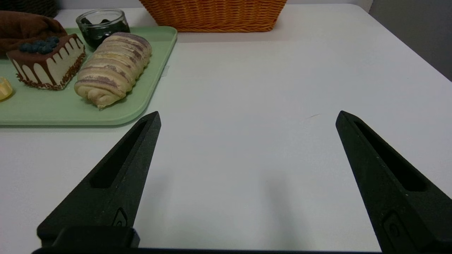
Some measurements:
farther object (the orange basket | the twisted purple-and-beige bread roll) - the orange basket
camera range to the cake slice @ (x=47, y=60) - 292mm
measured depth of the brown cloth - 355mm
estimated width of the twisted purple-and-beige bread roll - 65mm
